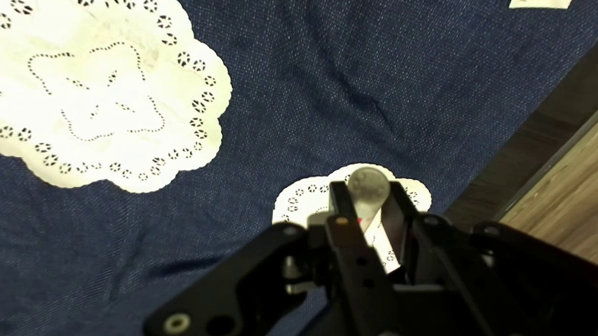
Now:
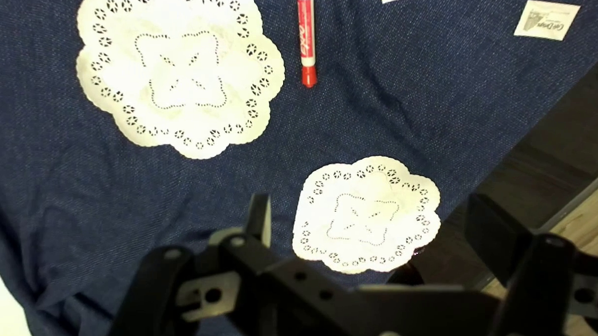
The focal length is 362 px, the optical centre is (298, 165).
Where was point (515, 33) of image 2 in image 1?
[511, 5]
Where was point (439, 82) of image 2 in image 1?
[421, 73]
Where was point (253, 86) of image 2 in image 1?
[195, 102]
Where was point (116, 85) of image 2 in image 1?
[19, 121]
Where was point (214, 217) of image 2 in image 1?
[177, 248]
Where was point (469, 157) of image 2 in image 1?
[461, 153]
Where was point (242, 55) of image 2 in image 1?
[173, 67]
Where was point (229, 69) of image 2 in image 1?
[160, 85]
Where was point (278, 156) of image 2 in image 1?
[239, 178]
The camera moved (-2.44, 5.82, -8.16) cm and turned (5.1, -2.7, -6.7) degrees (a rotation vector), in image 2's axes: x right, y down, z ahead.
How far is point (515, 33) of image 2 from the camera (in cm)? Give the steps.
Match in image 1: (511, 5)
Lens distortion: small
Without the rotation = (511, 5) rotated by (-5.1, 2.7, 6.7) degrees = (543, 64)
Disparity in y = 64 − 33 = 31 px
Pixels from centre = 64 − 165 = -101 px
Depth = (focal length × move down − pixels from centre × move ahead) / disparity = (362 × 5.82 − (-101) × (-8.16)) / 31 = (2106.84 − 824.16) / 31 = 1282.68 / 31 = 41.4 cm
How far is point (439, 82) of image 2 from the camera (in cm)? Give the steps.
Match in image 1: (421, 73)
Lens distortion: small
Without the rotation = (421, 73) rotated by (-5.1, 2.7, 6.7) degrees = (446, 121)
Disparity in y = 121 − 82 = 39 px
Pixels from centre = 121 − 165 = -44 px
Depth = (focal length × move down − pixels from centre × move ahead) / disparity = (362 × 5.82 − (-44) × (-8.16)) / 39 = (2106.84 − 359.04) / 39 = 1747.8 / 39 = 44.8 cm
